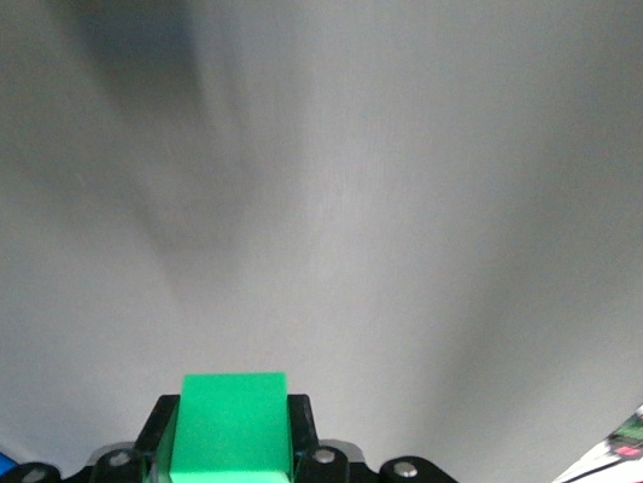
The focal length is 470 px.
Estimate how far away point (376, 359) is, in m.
0.352
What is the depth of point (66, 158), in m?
0.215
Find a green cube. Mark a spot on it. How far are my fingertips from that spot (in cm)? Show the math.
Where the fingertips would meet: at (234, 441), depth ≈ 16.4 cm
Green cube: at (231, 441), depth ≈ 13.4 cm
Forward = object depth - fingertip depth = 13.4 - 16.4 = -3.0 cm
Right of the fingertips ≈ 0.1 cm
Down from the fingertips ≈ -1.2 cm
Total distance = √(forward² + right² + down²) = √((-3.0)² + 0.1² + (-1.2)²) = 3.2 cm
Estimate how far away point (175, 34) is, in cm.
17.6
